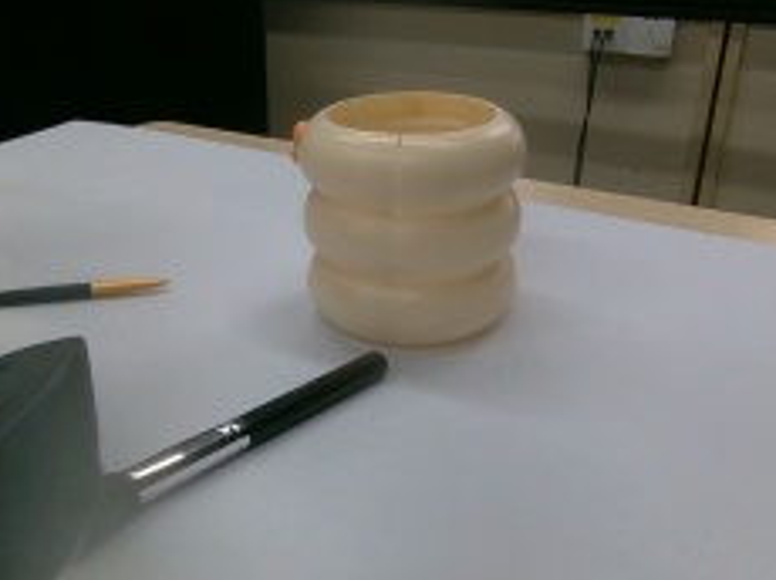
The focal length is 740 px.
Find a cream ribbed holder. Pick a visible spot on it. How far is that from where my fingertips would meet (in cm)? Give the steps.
Where the fingertips would meet: pixel (444, 354), depth ≈ 11.2 cm
Cream ribbed holder: pixel (409, 156), depth ≈ 29.3 cm
Forward = object depth - fingertip depth = 29.3 - 11.2 = 18.1 cm
Right of the fingertips ≈ 0.1 cm
Down from the fingertips ≈ -6.8 cm
Straight-line distance = sqrt(forward^2 + right^2 + down^2) = sqrt(18.1^2 + 0.1^2 + (-6.8)^2) = 19.3 cm
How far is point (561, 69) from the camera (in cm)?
150.6
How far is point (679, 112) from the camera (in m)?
1.452
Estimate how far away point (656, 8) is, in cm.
107.1
